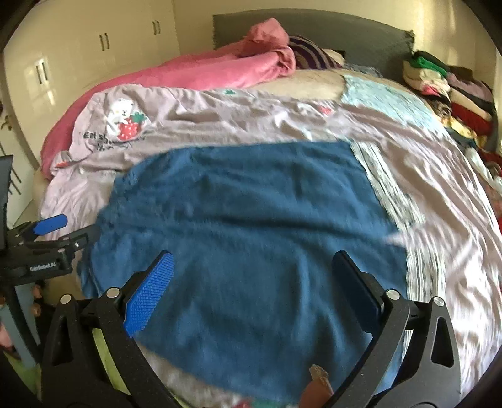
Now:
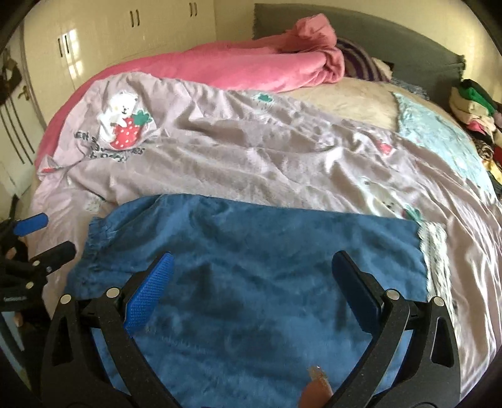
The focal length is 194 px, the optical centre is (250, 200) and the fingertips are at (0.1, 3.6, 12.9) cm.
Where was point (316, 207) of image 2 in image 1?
[270, 142]
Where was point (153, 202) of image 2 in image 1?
[163, 155]
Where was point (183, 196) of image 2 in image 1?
[184, 148]
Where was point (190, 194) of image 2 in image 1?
[188, 146]
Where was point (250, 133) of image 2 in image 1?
[222, 113]
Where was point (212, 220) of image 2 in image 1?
[205, 156]
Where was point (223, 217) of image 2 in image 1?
[212, 153]
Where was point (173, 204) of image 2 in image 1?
[179, 152]
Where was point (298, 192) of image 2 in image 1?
[258, 137]
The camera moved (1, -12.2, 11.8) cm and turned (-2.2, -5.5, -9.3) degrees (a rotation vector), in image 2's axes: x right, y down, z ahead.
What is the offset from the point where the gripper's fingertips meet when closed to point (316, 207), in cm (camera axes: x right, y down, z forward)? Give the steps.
Match in image 1: (270, 142)
Lens distortion: small
With the camera's turn undone = (270, 142) rotated by (2.2, 5.5, 9.3) degrees = (299, 138)
Disparity in y = 138 − 207 = -69 px
Pixels from centre = 138 − 200 = -62 px
Depth = (focal length × move down − pixels from centre × move ahead) ÷ disparity = (194 × (-12.2) − (-62) × 11.8) ÷ (-69) = (-2366.8 − (-731.6)) ÷ (-69) = -1635.2 ÷ (-69) = 23.7 cm
Right of the camera ≈ 8.4 cm
Down from the camera ≈ 0.9 cm
Offset = (right, down, depth) − fingertips = (8.4, 0.9, 23.7) − (0.1, 3.6, 12.9) = (8.3, -2.7, 10.8) cm
Would closing now pinch that exact spot? no
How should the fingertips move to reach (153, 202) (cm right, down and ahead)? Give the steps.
Match in image 1: (163, 155)
Lens distortion: too large to triangulate
Depth by eye ≈ 22.2 cm
Right of the camera ≈ -12.2 cm
Down from the camera ≈ 0.2 cm
Offset = (right, down, depth) − fingertips = (-12.2, 0.2, 22.2) − (0.1, 3.6, 12.9) = (-12.3, -3.4, 9.3) cm
Would closing now pinch that exact spot? no
